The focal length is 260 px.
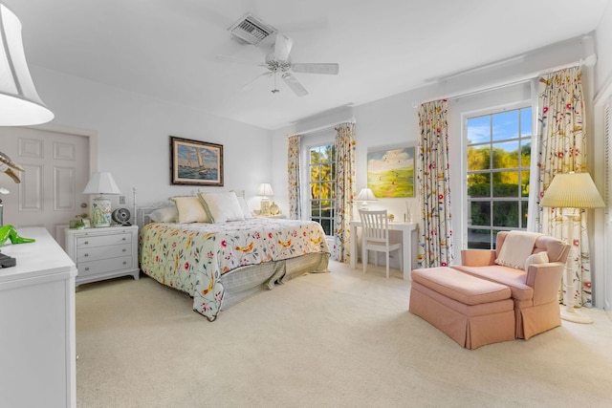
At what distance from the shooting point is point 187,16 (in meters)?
2.19

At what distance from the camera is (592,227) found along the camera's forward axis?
8.21ft

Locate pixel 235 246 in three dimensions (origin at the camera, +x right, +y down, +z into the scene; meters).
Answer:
(-0.72, 0.43, 2.69)

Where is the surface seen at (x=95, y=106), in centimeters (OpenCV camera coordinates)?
(-274, -127, 342)

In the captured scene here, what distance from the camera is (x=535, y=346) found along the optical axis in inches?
74.3

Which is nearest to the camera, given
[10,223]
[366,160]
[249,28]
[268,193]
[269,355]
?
[269,355]

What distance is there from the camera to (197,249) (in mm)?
2584

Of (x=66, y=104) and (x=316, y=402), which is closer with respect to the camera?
(x=316, y=402)

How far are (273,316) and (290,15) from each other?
8.50 feet

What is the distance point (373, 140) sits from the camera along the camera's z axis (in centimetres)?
420

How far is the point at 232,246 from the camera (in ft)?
8.70

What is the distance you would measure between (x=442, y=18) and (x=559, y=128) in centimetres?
160

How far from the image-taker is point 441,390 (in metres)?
1.47

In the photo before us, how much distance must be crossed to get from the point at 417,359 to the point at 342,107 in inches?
150

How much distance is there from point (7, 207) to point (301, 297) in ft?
11.2

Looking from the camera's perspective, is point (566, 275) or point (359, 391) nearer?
point (359, 391)

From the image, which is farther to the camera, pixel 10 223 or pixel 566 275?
pixel 10 223

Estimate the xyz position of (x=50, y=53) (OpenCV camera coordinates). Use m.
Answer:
(-2.66, -1.56, 2.74)

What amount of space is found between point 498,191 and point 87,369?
4194 mm

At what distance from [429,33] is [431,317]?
2.53 m

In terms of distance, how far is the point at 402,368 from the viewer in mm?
1655

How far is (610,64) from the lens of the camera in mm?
2064

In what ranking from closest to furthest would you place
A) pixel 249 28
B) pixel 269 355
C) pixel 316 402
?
pixel 316 402 < pixel 269 355 < pixel 249 28
